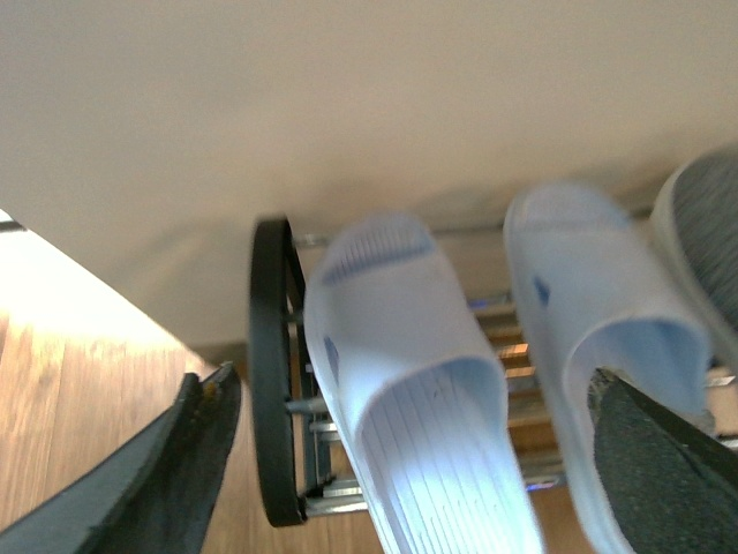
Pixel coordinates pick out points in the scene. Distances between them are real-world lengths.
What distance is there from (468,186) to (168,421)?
25.7 centimetres

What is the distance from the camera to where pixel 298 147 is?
24.5cm

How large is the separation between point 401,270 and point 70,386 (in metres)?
0.643

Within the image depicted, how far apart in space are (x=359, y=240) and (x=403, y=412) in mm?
99

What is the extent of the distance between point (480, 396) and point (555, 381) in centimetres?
4.6

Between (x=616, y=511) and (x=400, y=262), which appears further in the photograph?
(x=400, y=262)

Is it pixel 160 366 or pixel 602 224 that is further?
pixel 160 366

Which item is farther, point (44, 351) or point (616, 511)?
point (44, 351)

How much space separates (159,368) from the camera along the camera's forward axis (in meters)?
0.673

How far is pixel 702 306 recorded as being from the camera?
25.8cm

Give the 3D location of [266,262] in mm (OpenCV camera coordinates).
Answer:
(-54, -11, 246)

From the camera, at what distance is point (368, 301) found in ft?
0.794

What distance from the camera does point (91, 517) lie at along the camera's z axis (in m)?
0.061

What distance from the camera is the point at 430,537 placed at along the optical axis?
22.8 centimetres

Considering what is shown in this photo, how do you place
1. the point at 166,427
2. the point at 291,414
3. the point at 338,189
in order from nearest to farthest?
the point at 166,427
the point at 291,414
the point at 338,189

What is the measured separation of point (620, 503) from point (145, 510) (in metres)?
0.086

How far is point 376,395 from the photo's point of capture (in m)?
0.218

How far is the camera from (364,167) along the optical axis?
0.881 feet

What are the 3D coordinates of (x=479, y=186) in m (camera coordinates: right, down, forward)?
(0.072, -0.063, 0.301)

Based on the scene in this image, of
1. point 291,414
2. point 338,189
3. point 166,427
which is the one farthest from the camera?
point 338,189

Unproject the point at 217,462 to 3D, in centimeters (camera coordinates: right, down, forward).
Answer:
(-3.0, 3.6, 9.1)

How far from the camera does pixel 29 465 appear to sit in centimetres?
64.7

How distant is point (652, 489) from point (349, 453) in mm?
169
